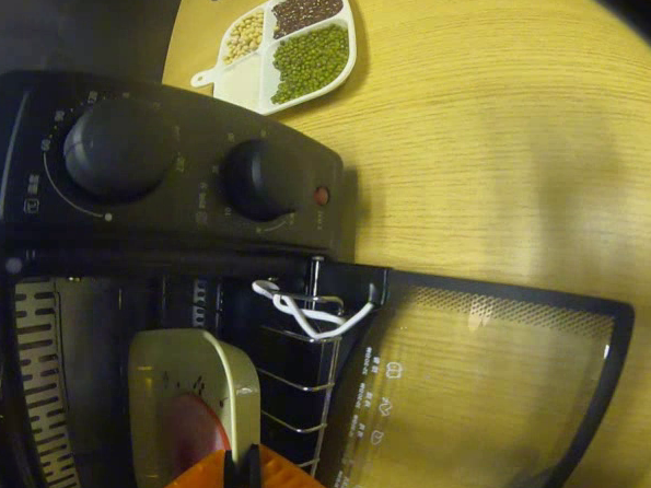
Q: distance between the black electric oven near x=146, y=235 and pixel x=4, y=462? Use a full sentence. -> distance from the black electric oven near x=146, y=235 to pixel x=4, y=462 is roughly 10.0 cm
The black electric oven near x=146, y=235: more than 5.8 cm from the lens or not? -> yes
Which is the more faraway one, pixel x=61, y=117 or pixel x=472, y=126? Use a full sentence. -> Out of pixel x=61, y=117 and pixel x=472, y=126, the one further from the camera is pixel x=472, y=126.
Between pixel x=309, y=161 and pixel x=228, y=449, which is nearer the lens? Use a full sentence. -> Checking pixel x=228, y=449 against pixel x=309, y=161, the one with less depth is pixel x=228, y=449.
Tell me if pixel x=340, y=317 is beyond 8 cm from the camera. -> yes
Based on this photo, what's the distance between pixel x=309, y=161 and pixel x=113, y=105? Use a full sentence. -> Measured in 3D, the distance from pixel x=309, y=161 to pixel x=113, y=105 is 10.0 cm.
Work out how far pixel x=113, y=105 is from the camera's viewpoint. Use a full sentence. -> From the lens, pixel x=113, y=105 is about 8.4 cm away.
